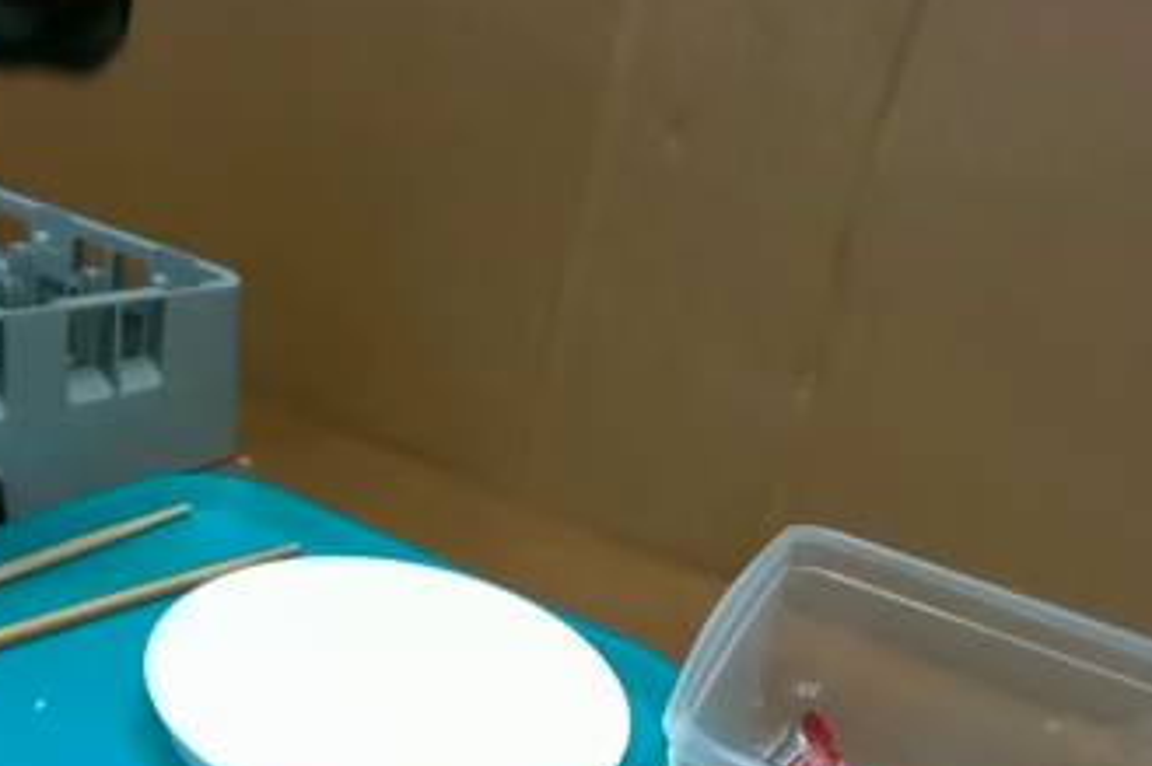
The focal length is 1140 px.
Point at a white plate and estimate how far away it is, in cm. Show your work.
Pixel: (390, 704)
Endpoints: (148, 677), (627, 737)
Size in pixels = √((627 − 148)² + (737 − 677)²) = 483 px
Actual size ≈ 18.0 cm
Distance = focal length × actual size / size in pixels = 1140 × 18.0 / 483 = 42.5 cm
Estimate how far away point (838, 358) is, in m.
0.590
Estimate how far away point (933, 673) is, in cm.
43.8
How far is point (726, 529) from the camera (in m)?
0.648
